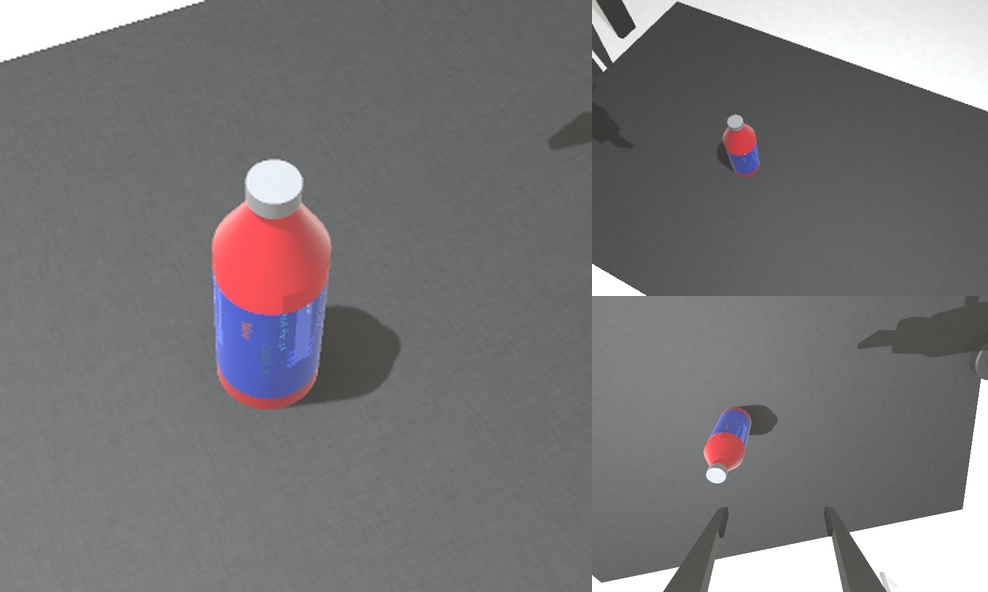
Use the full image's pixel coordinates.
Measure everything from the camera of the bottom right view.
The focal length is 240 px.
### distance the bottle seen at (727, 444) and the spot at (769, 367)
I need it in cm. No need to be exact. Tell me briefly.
It's about 18 cm.

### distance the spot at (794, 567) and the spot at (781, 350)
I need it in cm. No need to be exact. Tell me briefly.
It's about 218 cm.

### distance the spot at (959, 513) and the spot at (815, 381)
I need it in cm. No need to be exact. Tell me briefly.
It's about 204 cm.

